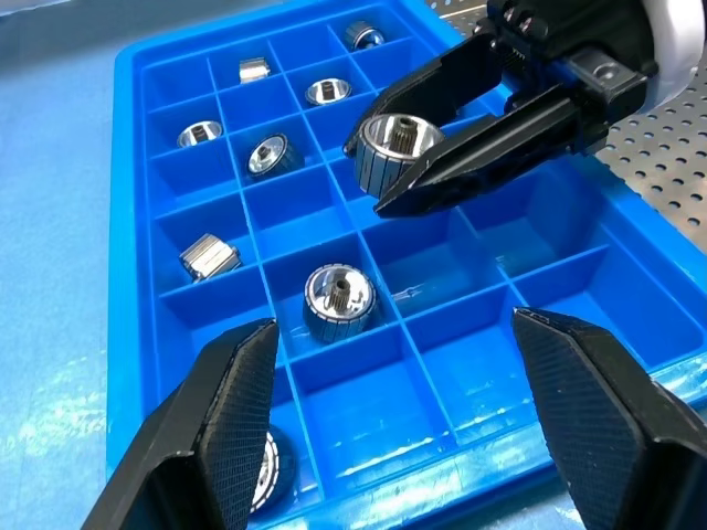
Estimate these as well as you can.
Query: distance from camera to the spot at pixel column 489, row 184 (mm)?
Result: Looks like 156 mm.
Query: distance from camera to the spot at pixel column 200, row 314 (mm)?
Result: I'd estimate 215 mm.
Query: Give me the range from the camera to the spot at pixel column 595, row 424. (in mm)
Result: It's 70 mm away.
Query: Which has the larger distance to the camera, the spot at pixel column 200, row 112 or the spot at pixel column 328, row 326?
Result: The spot at pixel column 200, row 112 is the farther one.
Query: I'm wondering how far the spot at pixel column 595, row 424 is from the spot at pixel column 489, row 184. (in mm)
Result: Somewhere around 103 mm.
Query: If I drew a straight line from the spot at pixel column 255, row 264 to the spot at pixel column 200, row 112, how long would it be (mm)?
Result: Roughly 143 mm in a straight line.
